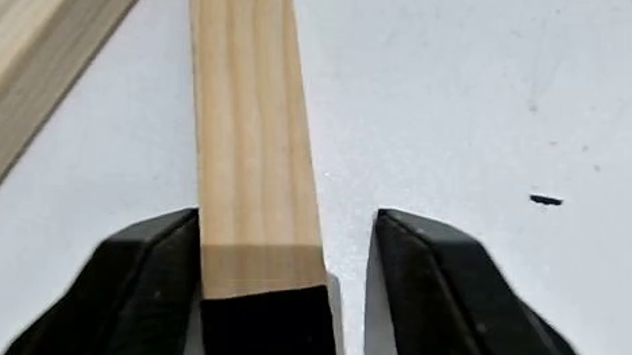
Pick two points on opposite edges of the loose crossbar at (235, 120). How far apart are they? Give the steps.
Actual size ≈ 2.6 cm
Endpoints: (196, 122), (307, 117)
Size in the image = √((307 − 196)² + (122 − 117)²) = 111 px
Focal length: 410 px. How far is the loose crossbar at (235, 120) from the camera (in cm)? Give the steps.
Distance = focal length × actual size ÷ size in the image = 410 × 2.6 ÷ 111 = 9.6 cm
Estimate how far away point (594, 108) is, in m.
0.10
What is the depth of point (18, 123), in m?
0.10
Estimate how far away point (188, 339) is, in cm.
9.1
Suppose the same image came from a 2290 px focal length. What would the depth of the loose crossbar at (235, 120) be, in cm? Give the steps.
Distance = focal length × actual size ÷ size in the image = 2290 × 2.6 ÷ 111 = 53.6 cm
